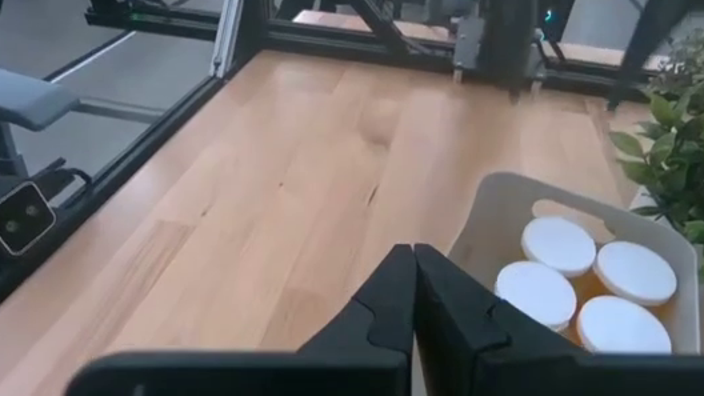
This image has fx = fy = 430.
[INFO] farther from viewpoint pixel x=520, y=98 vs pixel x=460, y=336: pixel x=520, y=98
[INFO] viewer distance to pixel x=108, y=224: 38 cm
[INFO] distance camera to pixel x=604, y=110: 59 cm
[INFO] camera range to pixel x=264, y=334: 31 cm
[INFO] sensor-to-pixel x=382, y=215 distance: 40 cm
